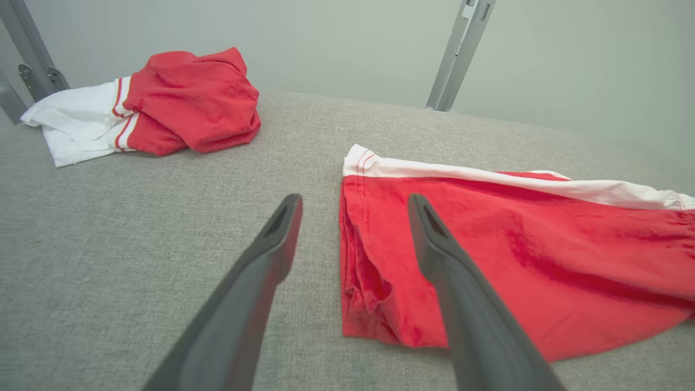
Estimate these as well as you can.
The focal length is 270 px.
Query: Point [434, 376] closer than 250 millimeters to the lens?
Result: yes
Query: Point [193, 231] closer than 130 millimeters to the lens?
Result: no
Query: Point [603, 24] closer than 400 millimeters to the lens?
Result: no
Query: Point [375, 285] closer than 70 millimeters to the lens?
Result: no
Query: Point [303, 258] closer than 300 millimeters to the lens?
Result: yes
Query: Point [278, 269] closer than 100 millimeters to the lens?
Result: yes
